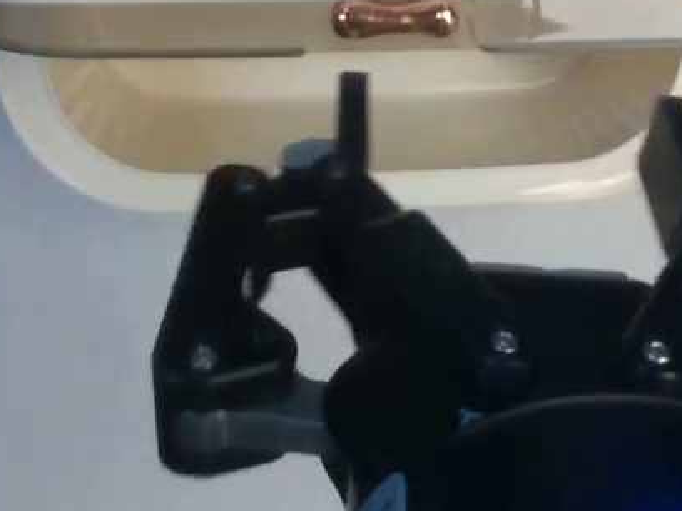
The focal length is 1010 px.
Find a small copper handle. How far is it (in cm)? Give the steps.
Pixel: (360, 19)
Edges: (333, 18), (457, 18)
Size in pixels = 457 - 333 = 124 px
Real size ≈ 4.3 cm
Distance from the camera = focal length · real size / size in pixels = 1010 · 4.3 / 124 = 35.0 cm
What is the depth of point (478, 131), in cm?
61.6
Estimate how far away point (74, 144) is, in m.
0.486
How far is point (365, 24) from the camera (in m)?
0.350
